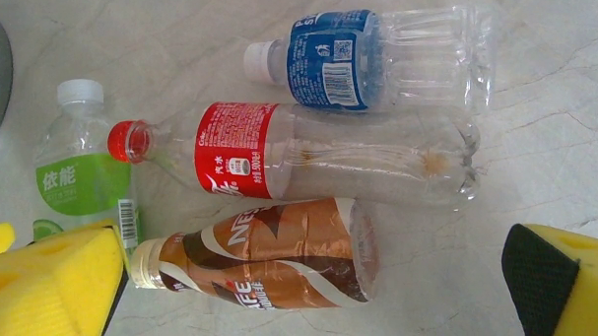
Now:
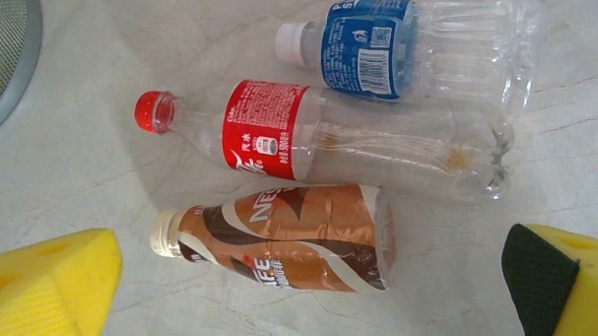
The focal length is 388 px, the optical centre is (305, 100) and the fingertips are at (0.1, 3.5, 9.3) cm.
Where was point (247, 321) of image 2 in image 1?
out of view
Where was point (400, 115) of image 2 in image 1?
[369, 125]
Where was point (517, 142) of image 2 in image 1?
[486, 142]
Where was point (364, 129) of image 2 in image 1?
[334, 142]
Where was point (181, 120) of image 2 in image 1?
[156, 148]
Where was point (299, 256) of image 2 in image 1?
[279, 276]
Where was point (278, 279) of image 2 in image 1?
[260, 301]
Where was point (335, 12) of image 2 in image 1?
[298, 29]
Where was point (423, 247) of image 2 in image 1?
[406, 255]
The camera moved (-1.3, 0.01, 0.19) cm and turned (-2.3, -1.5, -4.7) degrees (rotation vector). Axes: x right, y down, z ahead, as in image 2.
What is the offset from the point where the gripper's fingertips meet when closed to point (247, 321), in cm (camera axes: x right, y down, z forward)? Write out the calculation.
In image 1: out of view, so can't triangulate
Estimated depth ~ 26.7 cm
Right of the camera = (x - centre x) * depth / focal length = (247 - 305) * 26.7 / 388 = -4.0 cm
Down from the camera = (y - centre y) * depth / focal length = (321 - 100) * 26.7 / 388 = 15.2 cm
From the fingertips = (right, down, depth) - fingertips = (-4.0, 15.2, 26.7) - (0.1, 3.5, 9.3) = (-4.1, 11.7, 17.4) cm
Is that point where the fingertips would close? no
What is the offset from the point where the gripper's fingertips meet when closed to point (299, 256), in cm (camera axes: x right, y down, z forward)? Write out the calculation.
In image 1: (279, 276)
Lens distortion: small
Corrected for the turn = (279, 276) rotated by (2.3, 1.5, 4.7) degrees = (276, 255)
Disparity in x = 276 - 299 = -23 px
Pixels from centre = 276 - 305 = -29 px
Depth = (focal length * move right - pixels from centre * move ahead) / disparity = (388 * (-1.3) - (-29) * 0.19) / (-23) = (-504.4 - (-5.51)) / (-23) = -498.89 / (-23) = 21.7 cm
Right of the camera = (x - centre x) * depth / focal length = (299 - 305) * 21.7 / 388 = -0.3 cm
Down from the camera = (y - centre y) * depth / focal length = (256 - 100) * 21.7 / 388 = 8.7 cm
From the fingertips = (right, down, depth) - fingertips = (-0.3, 8.7, 21.7) - (0.1, 3.5, 9.3) = (-0.4, 5.2, 12.4) cm
Is that point where the fingertips would close? no
